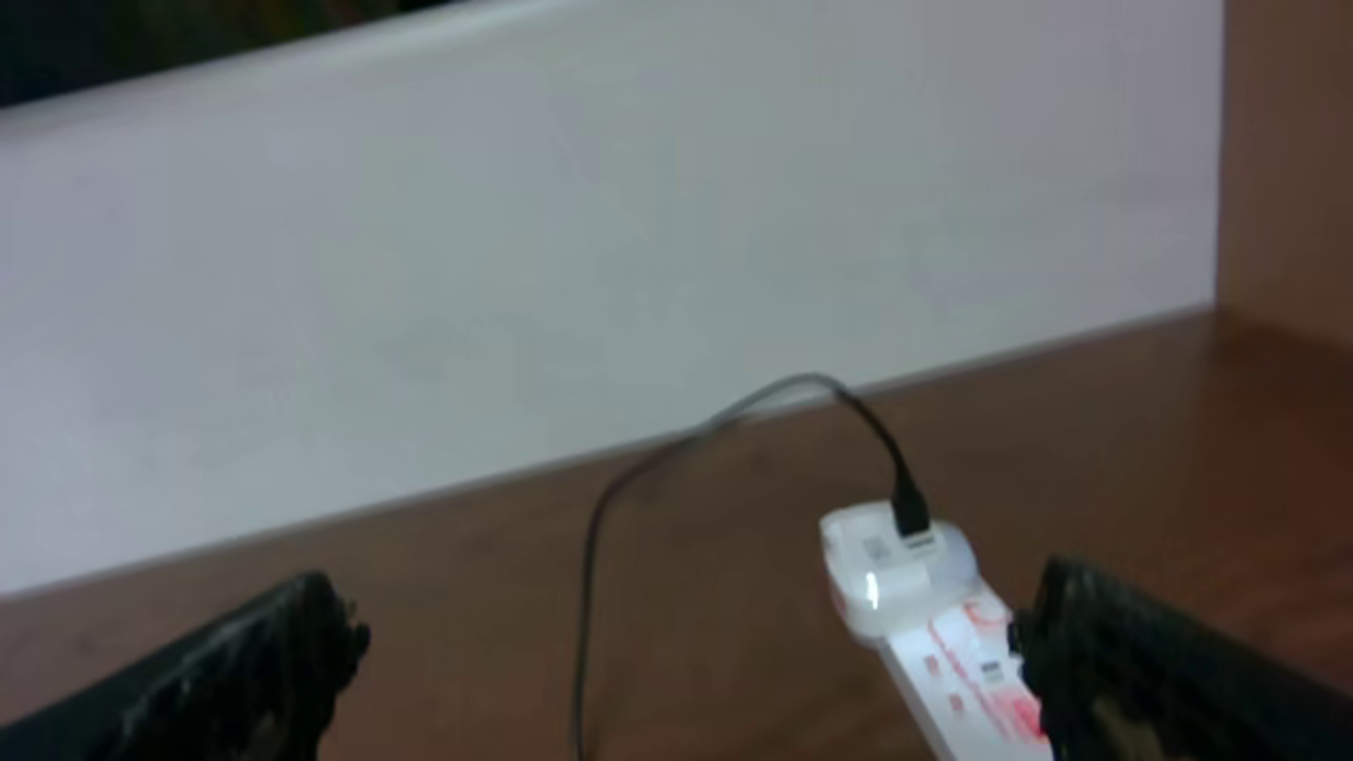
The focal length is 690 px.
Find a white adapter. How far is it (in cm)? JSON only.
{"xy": [899, 578], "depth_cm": 32.5}
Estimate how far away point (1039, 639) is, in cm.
9.1
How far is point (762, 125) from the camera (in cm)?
54.5
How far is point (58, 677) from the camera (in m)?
0.504
